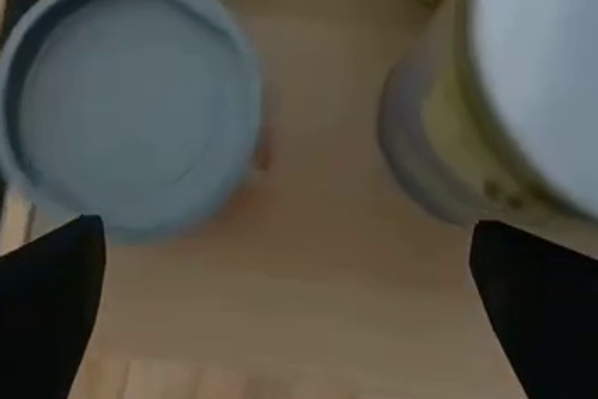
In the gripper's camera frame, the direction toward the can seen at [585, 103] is up.
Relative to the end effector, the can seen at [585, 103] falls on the right.
